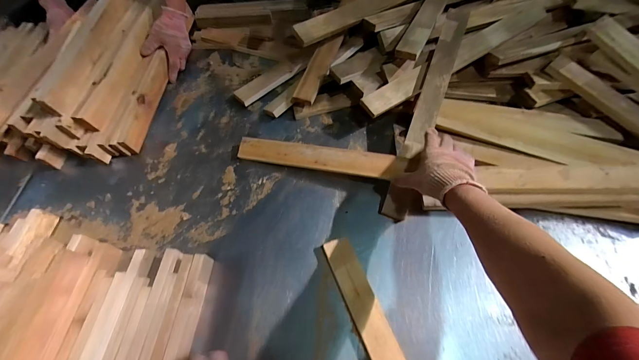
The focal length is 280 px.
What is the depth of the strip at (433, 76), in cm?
63.6
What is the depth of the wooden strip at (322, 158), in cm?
62.4
